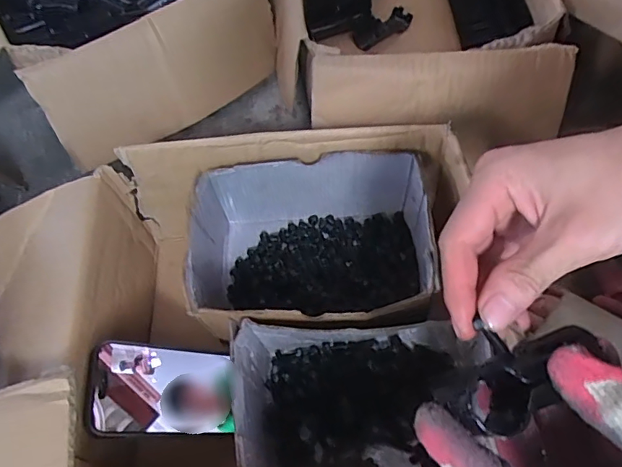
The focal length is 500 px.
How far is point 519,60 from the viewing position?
1.603 feet

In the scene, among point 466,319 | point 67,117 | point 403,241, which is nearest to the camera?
point 466,319

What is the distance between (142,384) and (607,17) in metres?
0.589

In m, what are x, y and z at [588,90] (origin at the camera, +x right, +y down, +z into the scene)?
(0.345, -0.179, 0.618)

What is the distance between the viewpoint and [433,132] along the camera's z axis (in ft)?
1.450

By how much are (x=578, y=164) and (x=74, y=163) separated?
572 mm

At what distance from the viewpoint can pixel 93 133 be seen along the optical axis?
1.940ft

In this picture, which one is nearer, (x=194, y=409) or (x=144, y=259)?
(x=194, y=409)

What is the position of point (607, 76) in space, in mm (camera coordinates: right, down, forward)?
(367, -195, 615)

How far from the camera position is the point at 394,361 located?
17.68 inches

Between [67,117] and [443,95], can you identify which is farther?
[67,117]

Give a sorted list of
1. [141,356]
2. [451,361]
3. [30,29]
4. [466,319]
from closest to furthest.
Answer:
[466,319] → [141,356] → [451,361] → [30,29]

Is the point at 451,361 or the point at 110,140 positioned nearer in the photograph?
the point at 451,361

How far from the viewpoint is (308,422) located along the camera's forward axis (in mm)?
434

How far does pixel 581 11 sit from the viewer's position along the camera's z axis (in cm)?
54.3

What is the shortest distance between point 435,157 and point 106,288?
1.042 feet

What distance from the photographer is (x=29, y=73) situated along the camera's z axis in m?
0.538

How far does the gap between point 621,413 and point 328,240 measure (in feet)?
1.104

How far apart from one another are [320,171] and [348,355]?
17.3cm

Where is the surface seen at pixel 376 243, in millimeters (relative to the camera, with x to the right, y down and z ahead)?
(67, 10, 503)

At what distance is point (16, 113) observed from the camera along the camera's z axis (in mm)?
706

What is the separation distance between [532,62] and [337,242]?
0.856ft

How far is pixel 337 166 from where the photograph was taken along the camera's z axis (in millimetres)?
470
